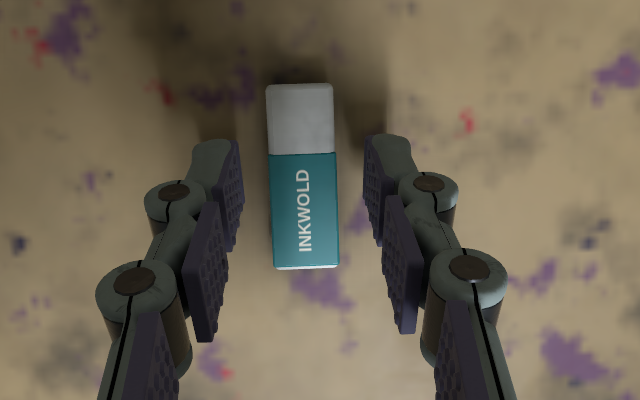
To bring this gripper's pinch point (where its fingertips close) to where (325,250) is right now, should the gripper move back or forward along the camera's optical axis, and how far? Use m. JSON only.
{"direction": "forward", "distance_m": 0.025}

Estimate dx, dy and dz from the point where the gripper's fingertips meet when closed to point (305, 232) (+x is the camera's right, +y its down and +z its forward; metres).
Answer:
(0.000, 0.011, 0.024)

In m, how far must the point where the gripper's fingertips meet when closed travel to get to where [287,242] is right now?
0.03

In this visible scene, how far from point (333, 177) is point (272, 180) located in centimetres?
2.0

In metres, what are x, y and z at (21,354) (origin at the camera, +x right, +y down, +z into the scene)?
(-0.109, 0.057, 0.180)

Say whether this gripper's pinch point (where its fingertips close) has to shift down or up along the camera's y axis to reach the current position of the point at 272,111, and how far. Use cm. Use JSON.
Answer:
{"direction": "up", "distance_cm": 2.9}

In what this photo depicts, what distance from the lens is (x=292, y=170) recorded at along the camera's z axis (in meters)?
0.16

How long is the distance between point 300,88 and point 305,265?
5.9 cm

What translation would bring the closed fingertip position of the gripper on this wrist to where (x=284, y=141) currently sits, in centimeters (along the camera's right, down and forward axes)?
(-0.7, -1.9, 2.0)

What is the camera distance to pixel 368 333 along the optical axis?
0.18 metres

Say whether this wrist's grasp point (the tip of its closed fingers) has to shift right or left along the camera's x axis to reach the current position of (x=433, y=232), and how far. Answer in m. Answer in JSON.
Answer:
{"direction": "right", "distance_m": 0.030}

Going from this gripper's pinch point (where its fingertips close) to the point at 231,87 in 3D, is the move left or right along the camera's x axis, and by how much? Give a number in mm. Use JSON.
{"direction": "left", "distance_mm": 26}

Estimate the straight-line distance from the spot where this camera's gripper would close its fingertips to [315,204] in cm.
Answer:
2.3

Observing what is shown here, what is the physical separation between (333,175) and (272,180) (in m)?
0.02

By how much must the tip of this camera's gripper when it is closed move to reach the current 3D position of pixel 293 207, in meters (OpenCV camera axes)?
(-0.004, 0.003, 0.023)

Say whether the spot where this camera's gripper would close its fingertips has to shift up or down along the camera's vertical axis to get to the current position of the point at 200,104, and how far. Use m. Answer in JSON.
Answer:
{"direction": "up", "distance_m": 0.033}

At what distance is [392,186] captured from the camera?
127 mm

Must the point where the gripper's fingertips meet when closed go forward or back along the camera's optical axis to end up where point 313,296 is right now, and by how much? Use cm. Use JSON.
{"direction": "forward", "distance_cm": 4.0}

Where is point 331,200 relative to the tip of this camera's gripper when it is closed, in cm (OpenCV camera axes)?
(0.9, 0.0, 2.3)

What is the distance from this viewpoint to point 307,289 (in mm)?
179
